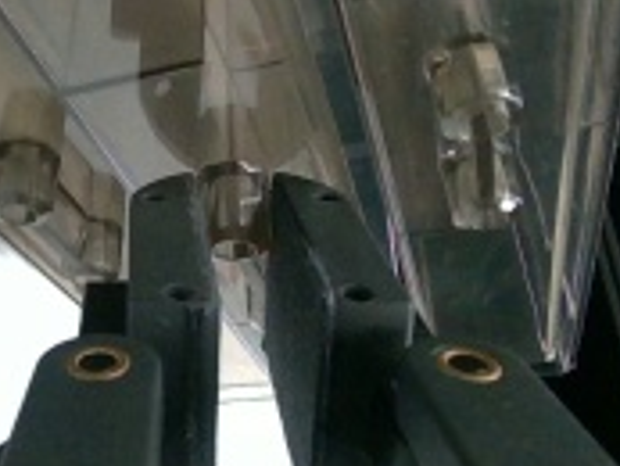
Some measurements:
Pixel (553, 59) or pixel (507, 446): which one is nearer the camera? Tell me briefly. Should be pixel (507, 446).
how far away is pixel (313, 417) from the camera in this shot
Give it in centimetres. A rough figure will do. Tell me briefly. Roughly 8 cm.
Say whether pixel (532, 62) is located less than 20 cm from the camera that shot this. Yes.
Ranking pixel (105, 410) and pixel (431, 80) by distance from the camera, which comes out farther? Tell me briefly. It would be pixel (431, 80).
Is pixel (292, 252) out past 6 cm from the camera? Yes.
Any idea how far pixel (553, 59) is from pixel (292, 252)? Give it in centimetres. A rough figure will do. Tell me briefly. Roughly 5 cm.
